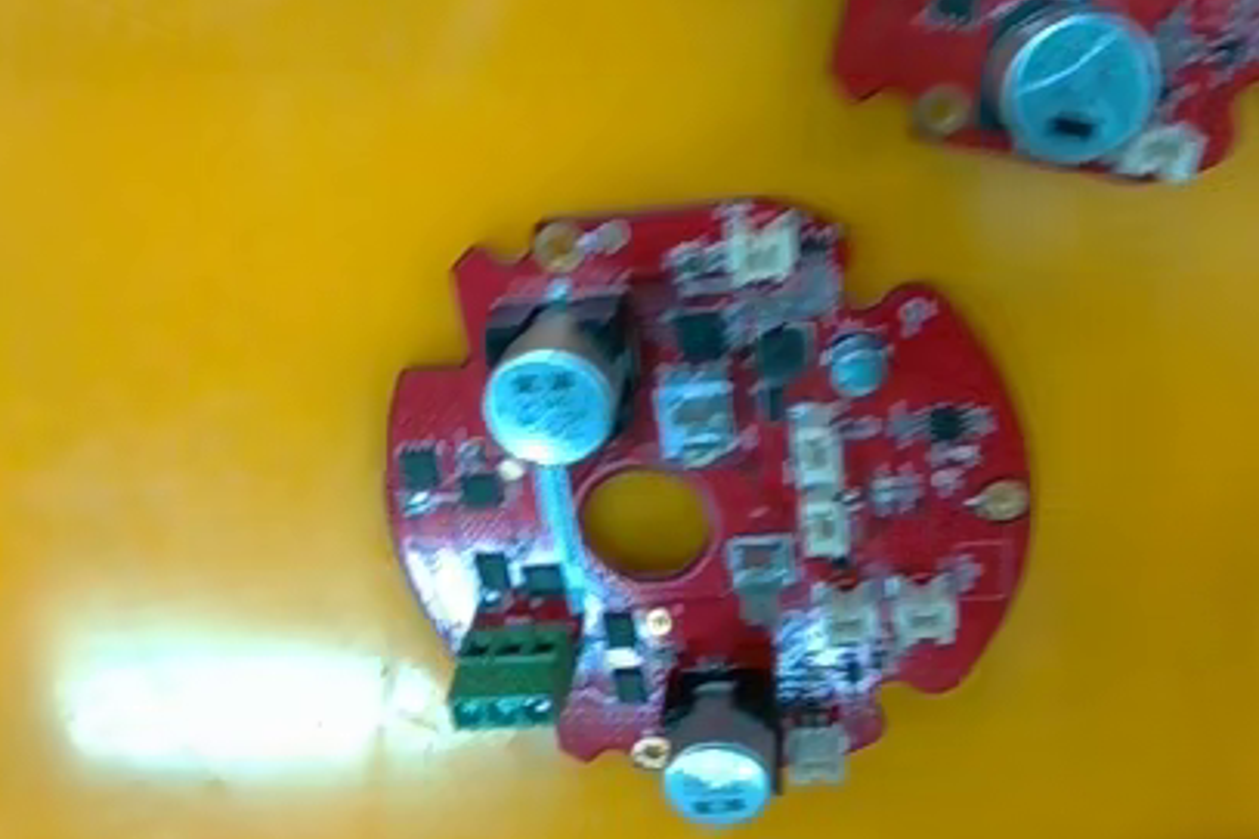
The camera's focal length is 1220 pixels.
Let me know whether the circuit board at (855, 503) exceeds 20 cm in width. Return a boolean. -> False
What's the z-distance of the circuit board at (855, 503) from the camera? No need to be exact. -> Approximately 17 cm.
